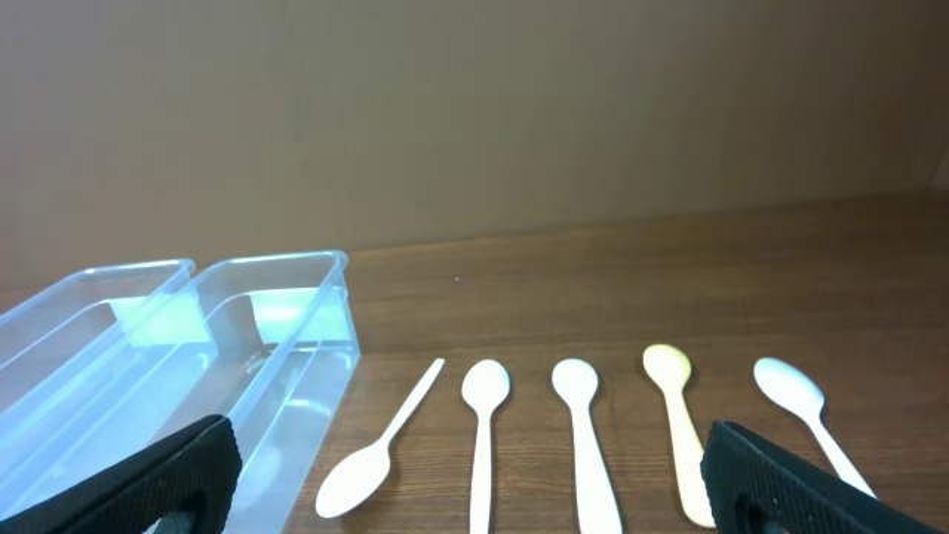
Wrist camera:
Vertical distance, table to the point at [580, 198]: 3.9 cm
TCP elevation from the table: 18.7 cm
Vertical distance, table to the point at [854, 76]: 14.8 cm
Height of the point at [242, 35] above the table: 27.7 cm
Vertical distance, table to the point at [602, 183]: 5.6 cm
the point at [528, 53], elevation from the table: 21.5 cm
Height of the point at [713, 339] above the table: 0.0 cm
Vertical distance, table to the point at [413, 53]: 23.2 cm
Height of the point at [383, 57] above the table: 23.2 cm
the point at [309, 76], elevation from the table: 22.5 cm
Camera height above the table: 26.1 cm
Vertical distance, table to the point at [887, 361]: 0.0 cm
